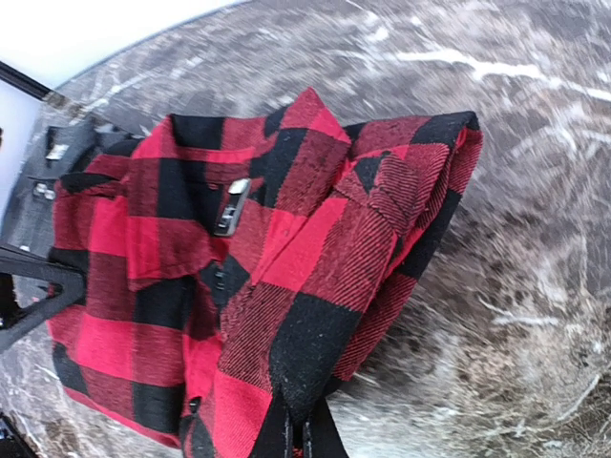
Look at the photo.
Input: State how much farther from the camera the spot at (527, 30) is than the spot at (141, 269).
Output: 0.027 m
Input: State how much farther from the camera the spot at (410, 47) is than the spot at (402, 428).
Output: 0.057 m
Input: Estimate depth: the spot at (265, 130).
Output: 0.195 m
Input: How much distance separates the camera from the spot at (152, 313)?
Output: 0.177 m
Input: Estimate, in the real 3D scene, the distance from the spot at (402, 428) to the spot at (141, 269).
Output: 0.198 m
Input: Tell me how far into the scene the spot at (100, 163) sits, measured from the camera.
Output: 0.200 m
